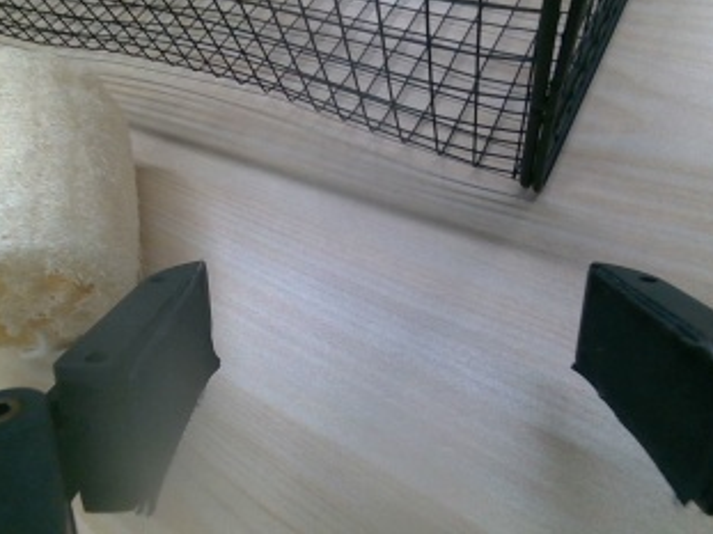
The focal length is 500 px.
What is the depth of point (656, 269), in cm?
13.6
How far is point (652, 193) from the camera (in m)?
0.15
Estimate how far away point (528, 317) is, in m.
0.14
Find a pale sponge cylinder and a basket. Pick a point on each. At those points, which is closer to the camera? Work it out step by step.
Pale sponge cylinder: pixel (17, 237), depth ≈ 12.0 cm
Basket: pixel (450, 65), depth ≈ 18.9 cm
Comparison: 12.0 < 18.9
Closer to the camera: pale sponge cylinder
